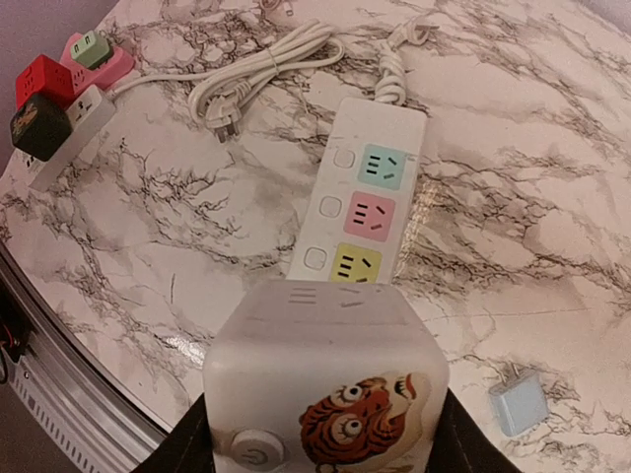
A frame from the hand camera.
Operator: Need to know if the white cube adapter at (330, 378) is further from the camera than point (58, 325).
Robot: nope
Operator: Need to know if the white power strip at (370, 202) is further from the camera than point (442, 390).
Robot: yep
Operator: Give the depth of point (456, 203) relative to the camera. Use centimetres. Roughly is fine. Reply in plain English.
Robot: The depth of point (456, 203) is 28 centimetres.
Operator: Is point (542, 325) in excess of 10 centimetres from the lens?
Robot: yep
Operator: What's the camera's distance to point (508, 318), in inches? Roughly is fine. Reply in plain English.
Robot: The camera is separated from point (508, 318) by 10 inches.
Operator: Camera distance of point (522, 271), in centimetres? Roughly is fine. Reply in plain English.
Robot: Point (522, 271) is at a depth of 25 centimetres.
